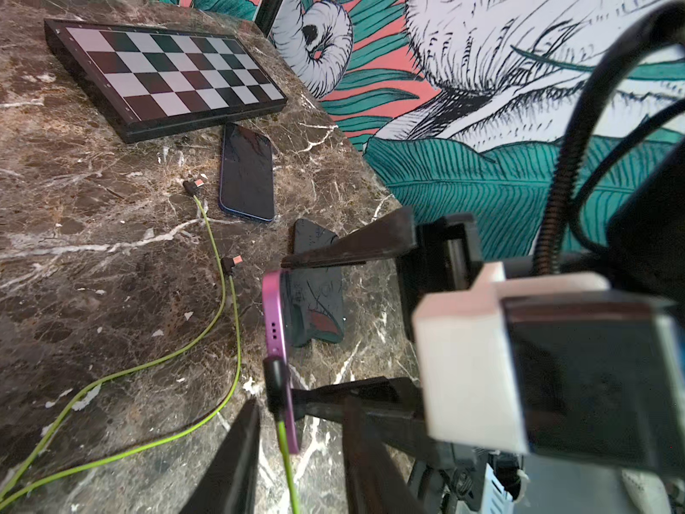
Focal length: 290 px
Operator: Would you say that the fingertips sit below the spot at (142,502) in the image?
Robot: no
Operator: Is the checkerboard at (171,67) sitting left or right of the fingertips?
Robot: left
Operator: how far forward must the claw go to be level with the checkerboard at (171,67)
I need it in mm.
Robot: around 364 millimeters
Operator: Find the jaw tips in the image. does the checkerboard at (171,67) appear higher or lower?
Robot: higher
